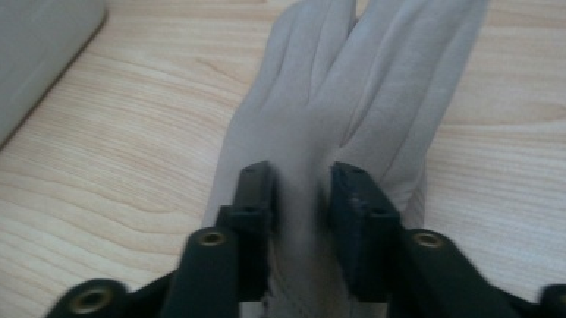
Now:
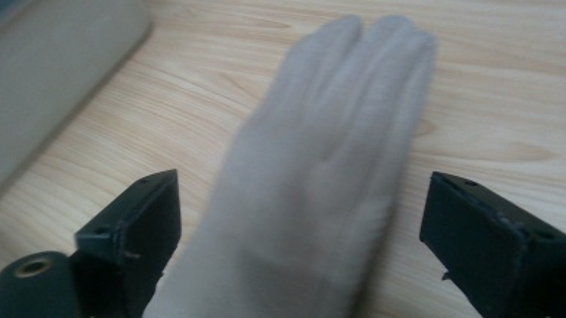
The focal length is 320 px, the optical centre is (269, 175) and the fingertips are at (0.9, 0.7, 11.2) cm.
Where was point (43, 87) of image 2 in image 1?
out of view
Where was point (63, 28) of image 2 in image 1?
out of view
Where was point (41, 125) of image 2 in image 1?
out of view
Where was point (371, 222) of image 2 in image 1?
[401, 204]
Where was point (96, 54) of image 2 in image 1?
[43, 47]
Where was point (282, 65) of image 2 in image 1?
[267, 42]
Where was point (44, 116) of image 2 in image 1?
out of view
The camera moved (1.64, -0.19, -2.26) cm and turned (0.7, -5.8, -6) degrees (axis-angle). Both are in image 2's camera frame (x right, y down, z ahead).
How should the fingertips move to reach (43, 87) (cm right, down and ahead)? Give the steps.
In image 1: out of view, so can't triangulate
Depth by eye ≈ 20.9 cm
Right of the camera = (x − centre x) × depth / focal length = (43 − 269) × 20.9 / 320 = -14.8 cm
Down from the camera = (y − centre y) × depth / focal length = (87 − 175) × 20.9 / 320 = -5.7 cm
From the fingertips = (right, down, depth) − fingertips = (-14.8, -5.7, 20.9) − (0.9, 0.7, 11.2) = (-15.7, -6.4, 9.7) cm
If I closed now, would that point be between the fingertips? no
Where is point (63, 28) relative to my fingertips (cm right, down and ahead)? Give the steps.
In image 1: out of view, so can't triangulate
Depth by eye ≈ 20.7 cm
Right of the camera ≈ -13.5 cm
Down from the camera ≈ -9.6 cm
From the fingertips = (right, down, depth) − fingertips = (-13.5, -9.6, 20.7) − (0.9, 0.7, 11.2) = (-14.4, -10.3, 9.5) cm
If I closed now, would that point be between the fingertips? no
